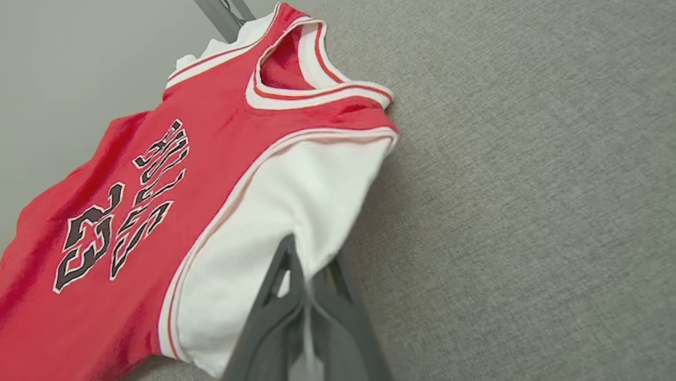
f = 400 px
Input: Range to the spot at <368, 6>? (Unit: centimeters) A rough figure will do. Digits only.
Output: 32
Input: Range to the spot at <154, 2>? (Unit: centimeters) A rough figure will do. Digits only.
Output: 62
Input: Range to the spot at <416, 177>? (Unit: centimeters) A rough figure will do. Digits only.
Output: 19
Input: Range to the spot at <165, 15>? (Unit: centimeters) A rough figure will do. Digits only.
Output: 63
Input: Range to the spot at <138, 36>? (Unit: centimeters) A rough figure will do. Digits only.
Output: 64
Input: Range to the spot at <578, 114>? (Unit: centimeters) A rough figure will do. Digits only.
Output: 17
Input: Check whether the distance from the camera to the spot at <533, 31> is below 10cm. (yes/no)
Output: No
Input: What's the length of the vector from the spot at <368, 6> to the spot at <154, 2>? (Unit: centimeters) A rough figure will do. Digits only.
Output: 47
